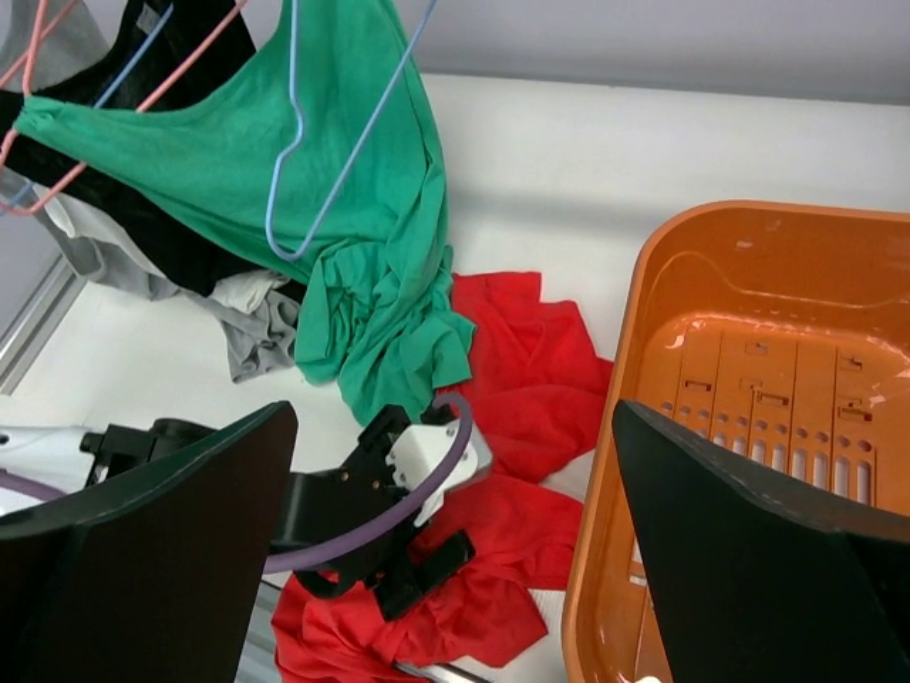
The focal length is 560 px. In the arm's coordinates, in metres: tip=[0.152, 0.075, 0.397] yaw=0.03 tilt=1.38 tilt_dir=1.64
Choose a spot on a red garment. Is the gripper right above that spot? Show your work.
Red garment: pixel (535, 392)
Spot straight below the gripper: (545, 573)
Offset right in the image ≈ 0.004 m
Offset up in the image ≈ 0.158 m
Image right, in the arm's axes = (cos(yaw), sin(yaw)) = (cos(0.03), sin(0.03)) = (1.000, 0.030)
Image up, in the arm's axes = (-sin(yaw), cos(yaw)) = (-0.030, 1.000)
Move = offset right × image right + offset up × image up = 0.004 × (1.000, 0.030) + 0.158 × (-0.030, 1.000) = (-0.001, 0.158) m
New position = tip + move = (0.152, 0.075) + (-0.001, 0.158) = (0.151, 0.233) m
Distance to move = √((-0.001)² + 0.158²) = 0.158 m
Lined up (within 0.02 m)? 0.158 ≥ 0.02, so no
